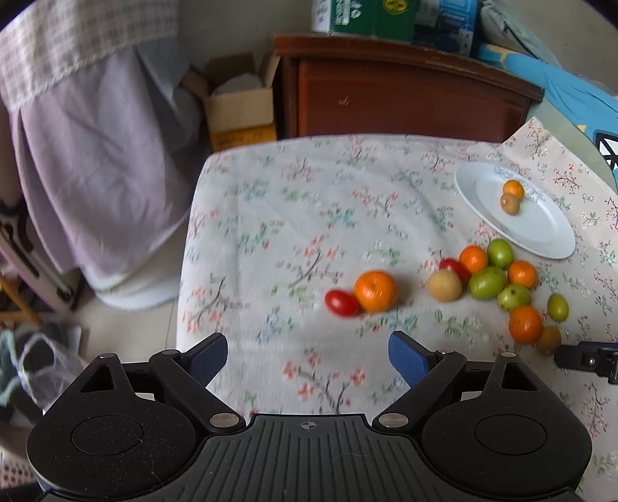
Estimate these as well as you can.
Which lies at the greater depth: pixel [459, 467] or pixel [358, 313]?
[A] pixel [459, 467]
[B] pixel [358, 313]
Answer:
[B] pixel [358, 313]
Kindly provide the distance between pixel [358, 313] and pixel [207, 200].
[A] 9.8cm
[B] 21.2cm
Answer:
[B] 21.2cm
Determine whether pixel [426, 207] or pixel [199, 299] is closer to the camera.
[A] pixel [426, 207]
[B] pixel [199, 299]
Answer:
[B] pixel [199, 299]
Distance of pixel [441, 484] from the lens?
[A] 2.2cm
[B] 6.3cm
[C] 3.7cm
[D] 10.6cm
Answer:
[C] 3.7cm
Pick the nearer of pixel [358, 169] and pixel [207, 200].
[A] pixel [358, 169]
[B] pixel [207, 200]
Answer:
[B] pixel [207, 200]
How far is pixel [199, 299] located from pixel [426, 207]?
[A] 11.7cm
[B] 25.9cm
[C] 17.4cm
Answer:
[B] 25.9cm
I'm wondering how far pixel [358, 169] is from pixel [441, 484].
[A] 18.9cm
[B] 36.8cm
Answer:
[B] 36.8cm
